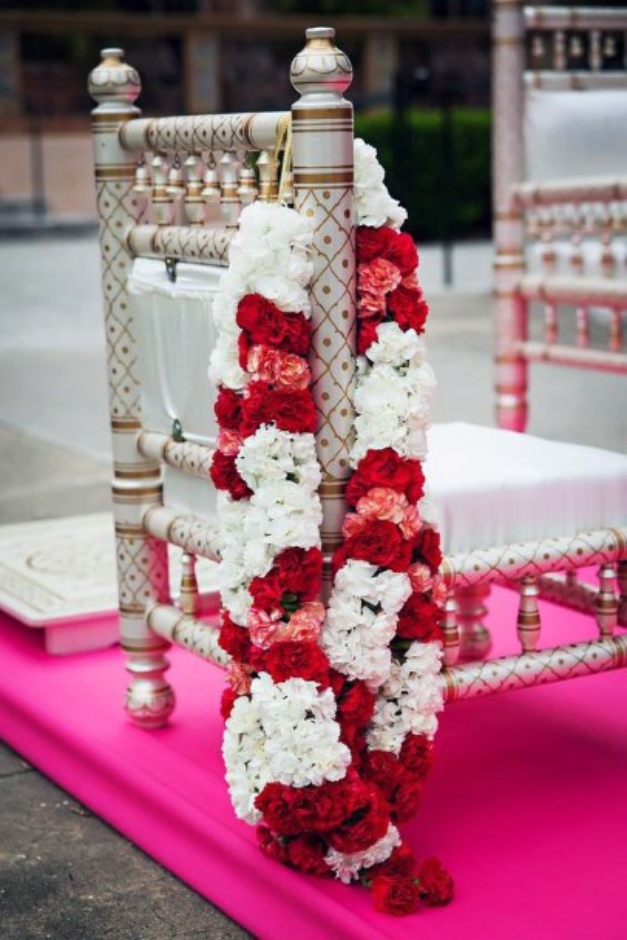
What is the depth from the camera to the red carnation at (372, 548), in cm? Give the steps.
Edges: (342, 547), (409, 547)
Real size across the view ≈ 9.4 cm
Size in the image = 409 - 342 = 67 px
Focal length ≈ 1570 px
Depth = focal length · real size / size in the image = 1570 · 9.4 / 67 = 220.3 cm
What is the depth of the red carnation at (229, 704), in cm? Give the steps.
Edges: (236, 691), (223, 721)
Real size across the view ≈ 4.8 cm
Size in the image = √((236 - 223)² + (721 - 691)²) = 33 px
Depth = focal length · real size / size in the image = 1570 · 4.8 / 33 = 228.4 cm
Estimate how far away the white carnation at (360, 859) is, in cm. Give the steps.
Edges: (328, 866), (400, 836)
Real size across the view ≈ 11.1 cm
Size in the image = √((400 - 328)² + (866 - 836)²) = 78 px
Depth = focal length · real size / size in the image = 1570 · 11.1 / 78 = 223.4 cm
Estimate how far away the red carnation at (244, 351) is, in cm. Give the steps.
Edges: (245, 329), (245, 372)
Real size across the view ≈ 6.0 cm
Size in the image = 372 - 329 = 43 px
Depth = focal length · real size / size in the image = 1570 · 6.0 / 43 = 219.1 cm
